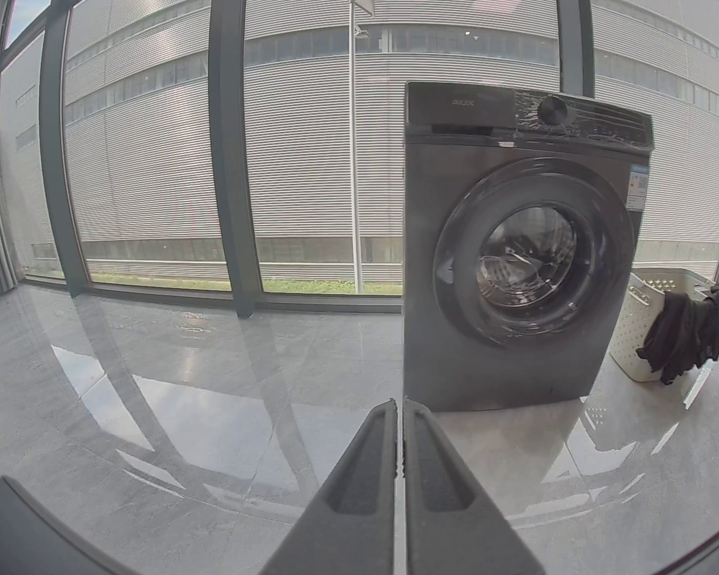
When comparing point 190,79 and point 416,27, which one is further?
point 190,79

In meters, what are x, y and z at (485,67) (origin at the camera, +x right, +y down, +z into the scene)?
(0.489, -0.878, 0.872)

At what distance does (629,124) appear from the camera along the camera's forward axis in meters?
0.382

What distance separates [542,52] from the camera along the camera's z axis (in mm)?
796

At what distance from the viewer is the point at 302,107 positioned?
1.049m

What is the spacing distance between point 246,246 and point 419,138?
3.309ft

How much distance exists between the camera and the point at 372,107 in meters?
1.014

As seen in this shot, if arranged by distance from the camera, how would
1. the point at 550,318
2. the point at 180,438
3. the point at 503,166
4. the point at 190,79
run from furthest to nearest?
the point at 190,79
the point at 180,438
the point at 550,318
the point at 503,166

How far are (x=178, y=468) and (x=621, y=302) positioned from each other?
1217mm

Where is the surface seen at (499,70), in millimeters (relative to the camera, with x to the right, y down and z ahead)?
(549, -869, 868)

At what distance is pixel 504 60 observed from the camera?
0.845 meters

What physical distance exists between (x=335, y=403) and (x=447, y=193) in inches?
26.47

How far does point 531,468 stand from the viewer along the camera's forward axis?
570 millimetres

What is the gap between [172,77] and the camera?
1032 millimetres

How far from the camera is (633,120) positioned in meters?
0.377

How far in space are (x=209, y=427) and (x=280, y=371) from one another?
305 mm

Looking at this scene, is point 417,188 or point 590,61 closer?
point 417,188

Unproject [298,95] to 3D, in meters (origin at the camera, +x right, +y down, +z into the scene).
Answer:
(-0.272, -0.787, 1.028)

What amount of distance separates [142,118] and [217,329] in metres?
1.135

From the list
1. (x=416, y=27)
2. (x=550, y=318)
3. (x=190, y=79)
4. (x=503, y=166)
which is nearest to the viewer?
(x=503, y=166)

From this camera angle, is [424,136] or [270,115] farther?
[270,115]

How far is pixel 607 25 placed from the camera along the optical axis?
0.644 metres

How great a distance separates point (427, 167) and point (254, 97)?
0.996 meters
